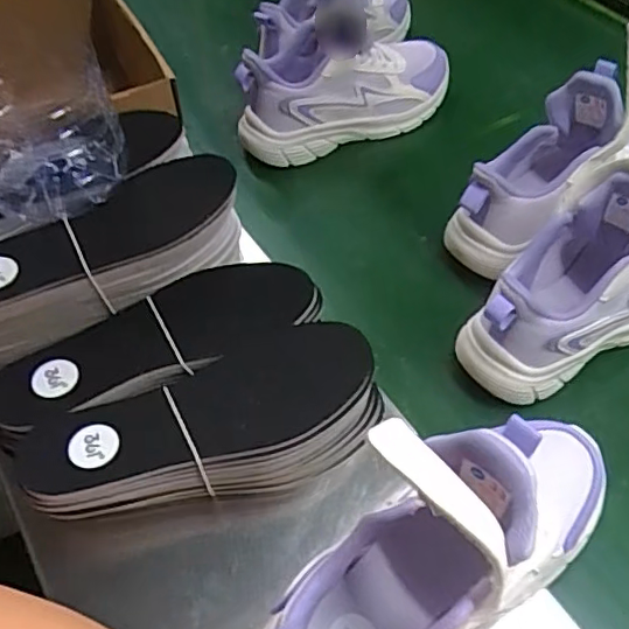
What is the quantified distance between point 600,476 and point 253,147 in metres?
0.416

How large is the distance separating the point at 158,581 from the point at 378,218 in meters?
0.350

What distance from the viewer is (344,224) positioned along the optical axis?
0.606 metres

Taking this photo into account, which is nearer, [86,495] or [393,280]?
[86,495]

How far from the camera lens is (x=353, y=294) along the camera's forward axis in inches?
22.05

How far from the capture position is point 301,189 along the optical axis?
0.639 m

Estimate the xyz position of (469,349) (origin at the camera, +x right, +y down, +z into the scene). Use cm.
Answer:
(11.2, 2.5, 47.7)

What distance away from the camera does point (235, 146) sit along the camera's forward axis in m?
0.634

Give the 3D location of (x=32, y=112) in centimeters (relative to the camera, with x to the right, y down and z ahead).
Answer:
(-18.5, -13.3, 44.6)

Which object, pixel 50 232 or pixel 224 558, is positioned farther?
pixel 50 232

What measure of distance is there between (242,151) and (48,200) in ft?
0.730

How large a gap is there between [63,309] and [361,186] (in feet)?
1.010

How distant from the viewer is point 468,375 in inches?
19.24

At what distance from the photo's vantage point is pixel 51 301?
0.436 m

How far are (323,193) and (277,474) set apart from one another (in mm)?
317

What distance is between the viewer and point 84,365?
1.405 feet

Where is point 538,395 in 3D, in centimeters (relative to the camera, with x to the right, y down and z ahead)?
(16.0, 5.7, 47.2)

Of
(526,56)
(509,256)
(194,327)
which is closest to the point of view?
(194,327)

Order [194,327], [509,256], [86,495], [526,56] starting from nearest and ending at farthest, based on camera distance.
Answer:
[86,495] < [194,327] < [509,256] < [526,56]

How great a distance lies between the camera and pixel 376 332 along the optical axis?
53.5cm

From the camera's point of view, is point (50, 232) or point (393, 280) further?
point (393, 280)

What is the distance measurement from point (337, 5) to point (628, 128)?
0.270 metres

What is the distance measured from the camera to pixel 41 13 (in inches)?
22.08
